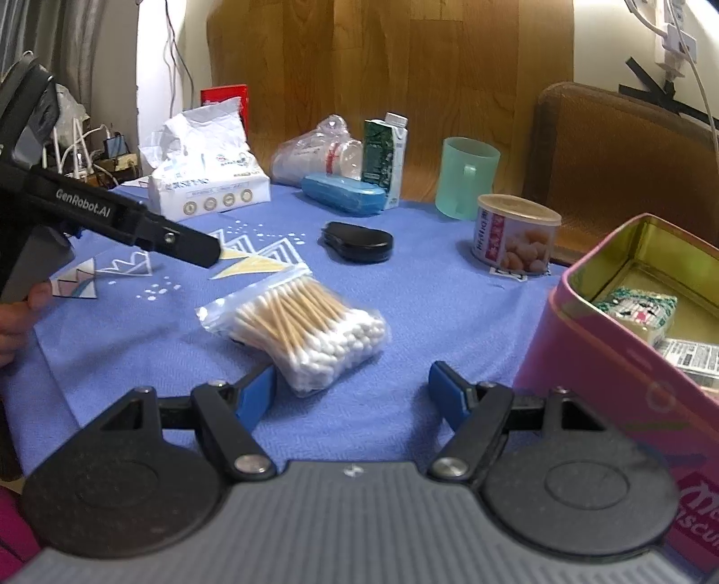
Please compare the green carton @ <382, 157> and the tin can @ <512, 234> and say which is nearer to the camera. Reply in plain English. Looking at the green carton @ <382, 157> and the tin can @ <512, 234>, what sits nearer the lens is the tin can.
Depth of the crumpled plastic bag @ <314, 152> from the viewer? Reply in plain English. The scene depth at the crumpled plastic bag @ <314, 152> is 50.3 cm.
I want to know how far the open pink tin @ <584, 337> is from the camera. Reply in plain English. The depth of the open pink tin @ <584, 337> is 10.2 cm.
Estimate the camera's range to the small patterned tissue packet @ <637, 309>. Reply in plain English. From the lens, the small patterned tissue packet @ <637, 309> is about 15.2 cm away.
